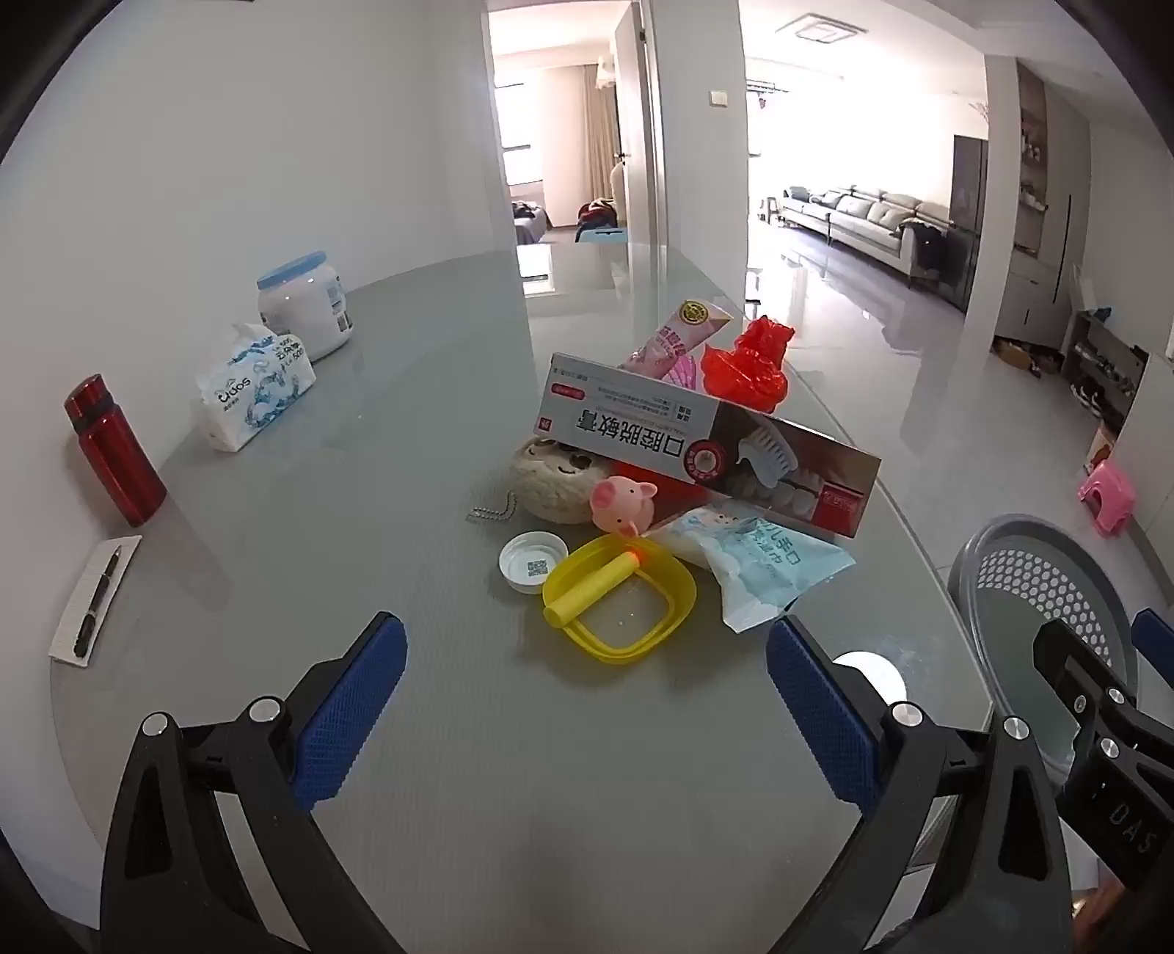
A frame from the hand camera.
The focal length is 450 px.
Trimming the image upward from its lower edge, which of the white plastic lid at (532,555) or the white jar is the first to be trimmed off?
the white plastic lid
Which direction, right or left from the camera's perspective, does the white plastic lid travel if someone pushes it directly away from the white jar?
right
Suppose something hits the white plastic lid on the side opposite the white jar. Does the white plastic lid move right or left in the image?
left
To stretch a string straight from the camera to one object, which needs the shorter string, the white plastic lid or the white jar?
the white plastic lid
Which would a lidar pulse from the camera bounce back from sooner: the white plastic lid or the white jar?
the white plastic lid
